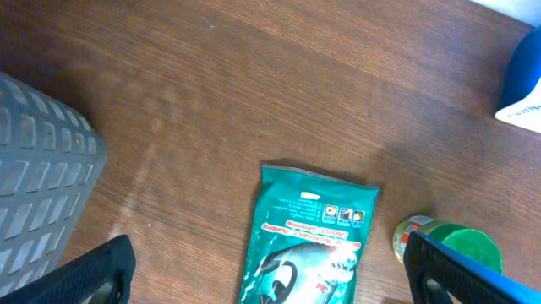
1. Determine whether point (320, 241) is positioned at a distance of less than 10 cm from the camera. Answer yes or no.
no
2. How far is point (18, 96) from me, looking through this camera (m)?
0.186 m
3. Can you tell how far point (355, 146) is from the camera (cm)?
34.5 cm
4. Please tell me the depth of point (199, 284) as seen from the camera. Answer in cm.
32.1 cm
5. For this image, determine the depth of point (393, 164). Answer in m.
0.345 m
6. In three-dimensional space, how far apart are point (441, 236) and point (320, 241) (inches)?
4.7 in
